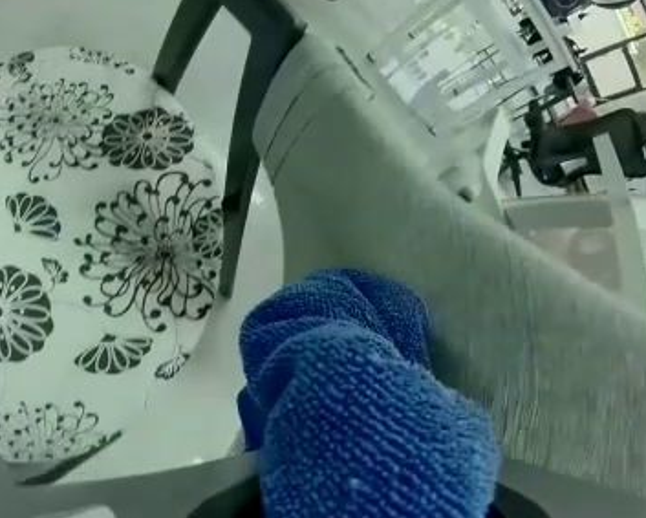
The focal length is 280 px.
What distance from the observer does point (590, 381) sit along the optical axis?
0.06 metres

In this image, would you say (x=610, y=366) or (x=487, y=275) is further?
(x=487, y=275)

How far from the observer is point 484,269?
100mm

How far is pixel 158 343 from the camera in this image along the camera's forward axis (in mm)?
244

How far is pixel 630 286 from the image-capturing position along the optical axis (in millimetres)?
86

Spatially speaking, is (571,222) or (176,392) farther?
(176,392)

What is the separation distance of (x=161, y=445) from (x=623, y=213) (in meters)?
0.86

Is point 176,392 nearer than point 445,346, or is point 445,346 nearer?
point 445,346

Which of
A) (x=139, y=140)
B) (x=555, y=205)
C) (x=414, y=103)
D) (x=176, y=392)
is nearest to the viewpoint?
(x=139, y=140)

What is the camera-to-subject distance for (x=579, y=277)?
7.8 centimetres

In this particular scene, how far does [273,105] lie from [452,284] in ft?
0.60

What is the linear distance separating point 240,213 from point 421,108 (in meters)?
1.43

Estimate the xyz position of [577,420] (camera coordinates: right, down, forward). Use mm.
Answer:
(75, 46, 51)

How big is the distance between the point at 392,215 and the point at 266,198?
727 millimetres

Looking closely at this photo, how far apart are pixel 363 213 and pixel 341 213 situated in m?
0.02

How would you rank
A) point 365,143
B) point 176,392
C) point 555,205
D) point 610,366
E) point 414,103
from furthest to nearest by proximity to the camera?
1. point 414,103
2. point 176,392
3. point 555,205
4. point 365,143
5. point 610,366

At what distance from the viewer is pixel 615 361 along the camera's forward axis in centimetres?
5.3

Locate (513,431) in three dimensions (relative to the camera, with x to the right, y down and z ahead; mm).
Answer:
(58, 53, 62)

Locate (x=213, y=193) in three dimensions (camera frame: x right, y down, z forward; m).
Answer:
(-0.116, -0.070, 0.293)

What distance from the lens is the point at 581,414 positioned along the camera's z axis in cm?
5.2

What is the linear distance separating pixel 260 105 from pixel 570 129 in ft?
5.98

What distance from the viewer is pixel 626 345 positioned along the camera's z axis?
0.05 meters

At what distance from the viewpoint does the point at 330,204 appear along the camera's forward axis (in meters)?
0.18
